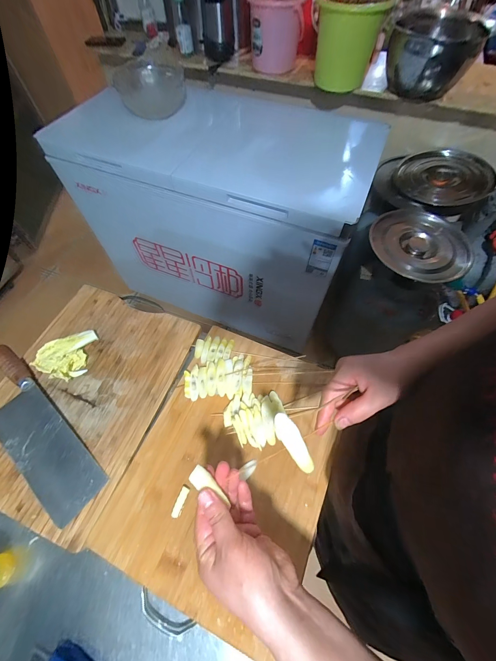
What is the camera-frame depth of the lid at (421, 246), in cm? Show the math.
Opposite edges: (369, 230), (472, 263)
Actual size across the view ≈ 32.9 cm
Size in the image = √((472 - 369)² + (263 - 230)²) = 108 px
Focal length ≈ 270 px
Distance = focal length × actual size / size in the image = 270 × 32.9 / 108 = 82.2 cm
